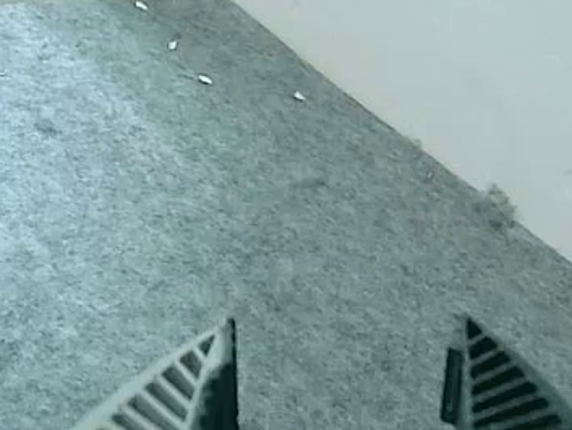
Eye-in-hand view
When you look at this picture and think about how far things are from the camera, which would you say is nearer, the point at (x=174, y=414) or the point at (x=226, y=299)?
In the depth comparison of the point at (x=174, y=414) and the point at (x=226, y=299), the closer one is the point at (x=174, y=414).
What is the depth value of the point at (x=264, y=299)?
From the look of it, the point at (x=264, y=299) is 14.9 inches from the camera.
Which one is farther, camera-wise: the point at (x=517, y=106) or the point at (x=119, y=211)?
Measured from the camera, the farther of the point at (x=517, y=106) and the point at (x=119, y=211) is the point at (x=517, y=106).
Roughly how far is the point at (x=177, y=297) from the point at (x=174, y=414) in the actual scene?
The 3D distance between the point at (x=177, y=297) and the point at (x=174, y=414) comes to 10.0 inches.
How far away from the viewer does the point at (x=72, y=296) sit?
In this image, the depth of the point at (x=72, y=296) is roughly 13.2 inches.
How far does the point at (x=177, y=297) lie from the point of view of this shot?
In camera coordinates, the point at (x=177, y=297) has a depth of 14.0 inches.
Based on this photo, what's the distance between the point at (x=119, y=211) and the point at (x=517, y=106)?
The vector from the point at (x=119, y=211) to the point at (x=517, y=106) has a length of 11.4 inches.
